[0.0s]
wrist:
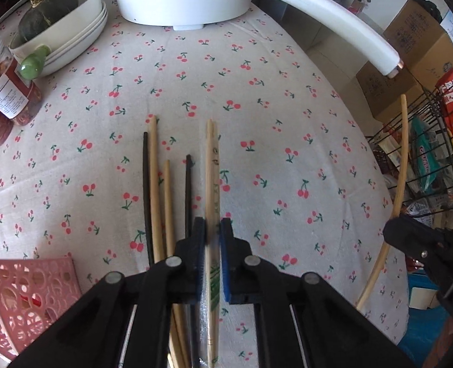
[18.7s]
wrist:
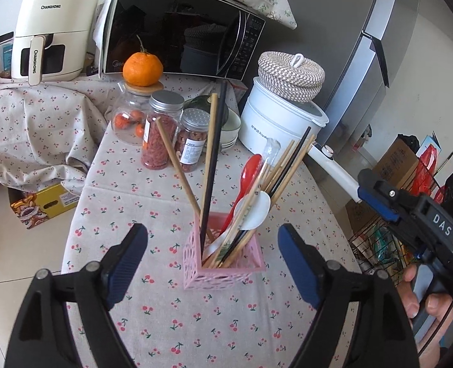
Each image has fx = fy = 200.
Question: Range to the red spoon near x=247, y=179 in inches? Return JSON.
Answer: {"result_in": 8.2}

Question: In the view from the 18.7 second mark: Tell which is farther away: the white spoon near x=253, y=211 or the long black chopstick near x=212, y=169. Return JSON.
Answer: {"result": "white spoon"}

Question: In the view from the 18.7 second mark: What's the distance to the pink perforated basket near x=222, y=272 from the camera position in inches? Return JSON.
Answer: {"result_in": 7.0}

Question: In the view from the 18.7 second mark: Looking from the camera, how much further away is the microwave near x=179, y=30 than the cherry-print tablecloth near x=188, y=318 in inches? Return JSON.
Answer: {"result_in": 5.9}

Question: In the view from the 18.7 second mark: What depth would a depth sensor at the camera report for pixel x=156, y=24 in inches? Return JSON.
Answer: {"result_in": 12.3}

